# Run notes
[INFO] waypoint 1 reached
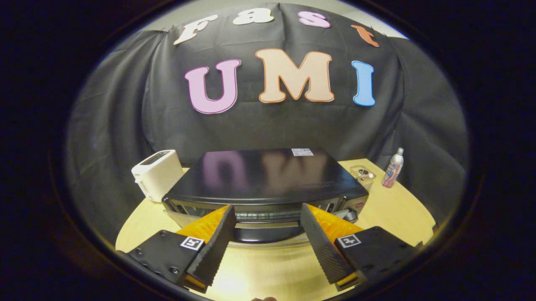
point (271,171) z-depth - 247mm
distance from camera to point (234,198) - 177mm
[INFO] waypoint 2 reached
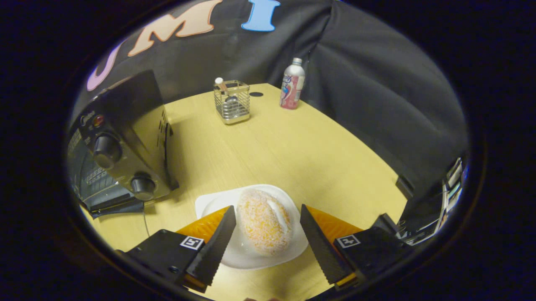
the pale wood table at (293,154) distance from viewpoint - 271mm
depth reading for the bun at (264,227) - 121mm
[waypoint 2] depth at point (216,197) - 178mm
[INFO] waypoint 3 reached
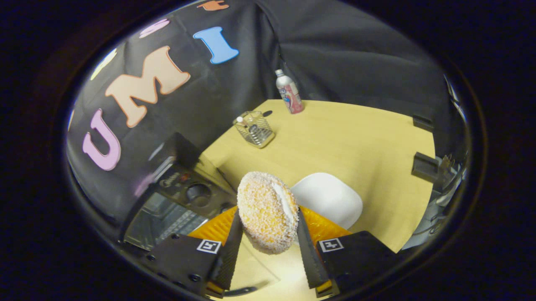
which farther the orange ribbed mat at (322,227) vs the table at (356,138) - the table
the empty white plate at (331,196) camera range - 212mm
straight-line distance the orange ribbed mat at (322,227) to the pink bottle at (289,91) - 452mm
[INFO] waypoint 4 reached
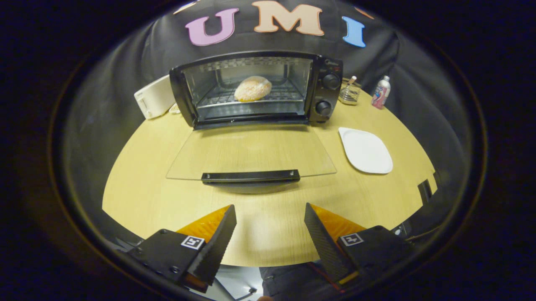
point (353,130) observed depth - 295mm
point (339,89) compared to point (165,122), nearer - point (339,89)
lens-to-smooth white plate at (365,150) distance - 255mm
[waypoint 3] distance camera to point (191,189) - 152mm
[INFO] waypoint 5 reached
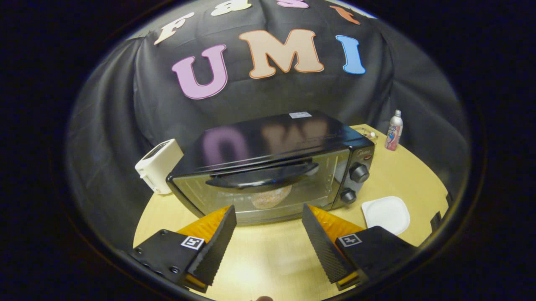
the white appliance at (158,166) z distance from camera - 365mm
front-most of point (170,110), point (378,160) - point (378,160)
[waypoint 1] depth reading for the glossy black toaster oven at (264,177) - 229mm
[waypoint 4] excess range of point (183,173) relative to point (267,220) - 52mm
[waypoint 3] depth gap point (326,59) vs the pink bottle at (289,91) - 91mm
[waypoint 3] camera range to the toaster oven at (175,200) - 140mm
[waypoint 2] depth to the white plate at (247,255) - 125mm
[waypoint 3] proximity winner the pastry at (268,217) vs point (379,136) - the pastry at (268,217)
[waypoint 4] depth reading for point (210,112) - 277mm
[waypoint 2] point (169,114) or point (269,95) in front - point (169,114)
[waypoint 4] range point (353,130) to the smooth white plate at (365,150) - 71mm
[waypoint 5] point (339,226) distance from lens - 87mm
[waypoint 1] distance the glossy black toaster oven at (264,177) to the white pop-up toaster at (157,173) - 425mm
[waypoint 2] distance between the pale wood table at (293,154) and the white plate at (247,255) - 218mm
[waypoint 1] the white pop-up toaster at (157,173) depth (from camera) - 366mm
